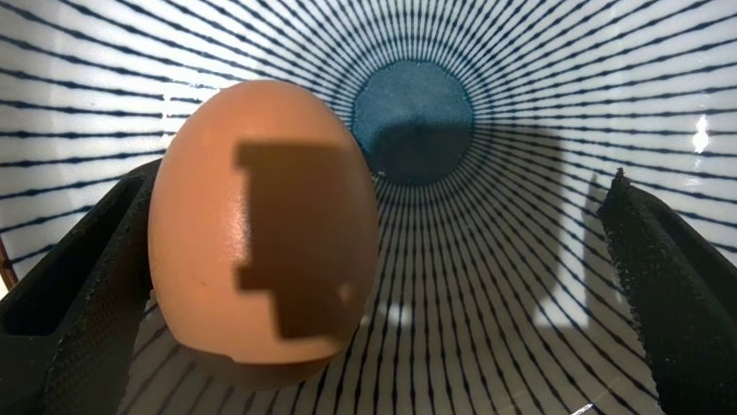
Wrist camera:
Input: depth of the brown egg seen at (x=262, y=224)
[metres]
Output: 0.085 metres
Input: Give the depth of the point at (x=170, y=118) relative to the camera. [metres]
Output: 0.120 metres
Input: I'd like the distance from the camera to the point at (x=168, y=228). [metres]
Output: 0.088 metres
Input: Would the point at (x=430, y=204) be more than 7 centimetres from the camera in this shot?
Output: yes
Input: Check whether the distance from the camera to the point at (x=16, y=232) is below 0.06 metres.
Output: no
